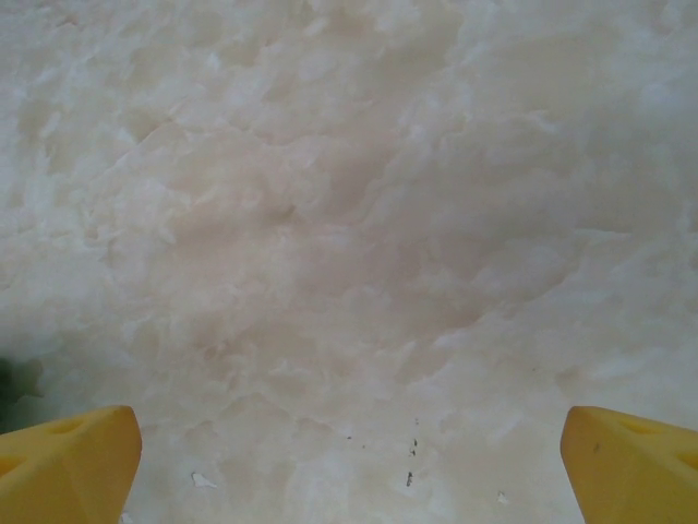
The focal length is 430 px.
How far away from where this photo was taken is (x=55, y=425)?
0.268 ft

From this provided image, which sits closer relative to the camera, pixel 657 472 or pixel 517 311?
pixel 657 472

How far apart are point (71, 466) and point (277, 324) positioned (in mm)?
165

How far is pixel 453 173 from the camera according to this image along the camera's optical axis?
225mm

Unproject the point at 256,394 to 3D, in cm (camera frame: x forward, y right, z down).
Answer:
(23.1, -5.0, 6.9)

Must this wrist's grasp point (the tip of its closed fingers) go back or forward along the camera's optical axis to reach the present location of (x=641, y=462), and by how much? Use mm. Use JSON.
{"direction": "back", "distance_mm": 23}

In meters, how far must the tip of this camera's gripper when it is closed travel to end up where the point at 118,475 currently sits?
0.05

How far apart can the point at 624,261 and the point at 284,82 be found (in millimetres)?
221

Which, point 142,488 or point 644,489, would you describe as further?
point 142,488

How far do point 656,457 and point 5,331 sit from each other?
38.4cm

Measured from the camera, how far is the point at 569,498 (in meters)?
0.17

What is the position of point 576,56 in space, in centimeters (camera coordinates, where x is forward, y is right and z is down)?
(21.8, 11.7, -10.8)

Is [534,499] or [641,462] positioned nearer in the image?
[641,462]

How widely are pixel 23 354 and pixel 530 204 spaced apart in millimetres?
341

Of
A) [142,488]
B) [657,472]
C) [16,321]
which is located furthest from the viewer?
[16,321]

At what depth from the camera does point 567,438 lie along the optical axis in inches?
3.67

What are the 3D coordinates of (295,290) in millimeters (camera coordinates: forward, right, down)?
(238, -30, 13)

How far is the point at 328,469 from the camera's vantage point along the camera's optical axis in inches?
8.21

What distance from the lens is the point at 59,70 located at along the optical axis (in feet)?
1.20

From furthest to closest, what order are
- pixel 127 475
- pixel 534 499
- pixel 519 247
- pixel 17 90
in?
pixel 17 90
pixel 519 247
pixel 534 499
pixel 127 475

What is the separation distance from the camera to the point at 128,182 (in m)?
0.30

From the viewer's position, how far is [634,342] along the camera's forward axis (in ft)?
0.59

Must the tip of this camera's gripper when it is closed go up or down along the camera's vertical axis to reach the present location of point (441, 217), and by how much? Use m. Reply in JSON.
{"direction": "up", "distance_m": 0.060}

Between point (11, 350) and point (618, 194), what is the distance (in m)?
0.39

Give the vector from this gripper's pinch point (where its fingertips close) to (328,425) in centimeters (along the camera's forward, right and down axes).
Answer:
(12.1, -1.1, 4.4)

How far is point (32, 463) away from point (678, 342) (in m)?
0.21

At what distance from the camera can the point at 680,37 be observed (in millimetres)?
204
